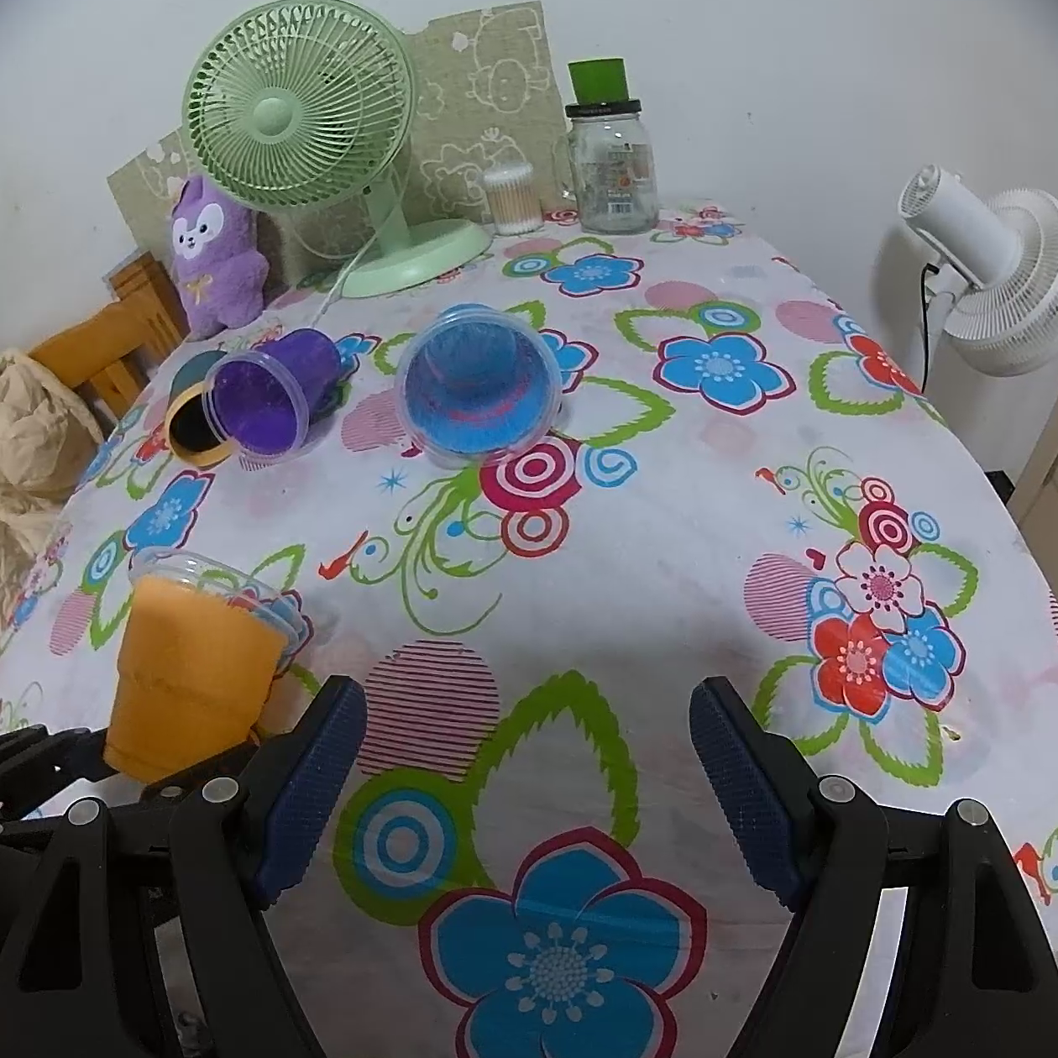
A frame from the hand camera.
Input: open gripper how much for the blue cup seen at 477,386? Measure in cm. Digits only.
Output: 7.7
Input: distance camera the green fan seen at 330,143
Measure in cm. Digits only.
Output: 29.7
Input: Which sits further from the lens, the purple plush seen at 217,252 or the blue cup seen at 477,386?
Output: purple plush
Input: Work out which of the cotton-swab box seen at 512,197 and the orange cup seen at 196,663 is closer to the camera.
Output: orange cup
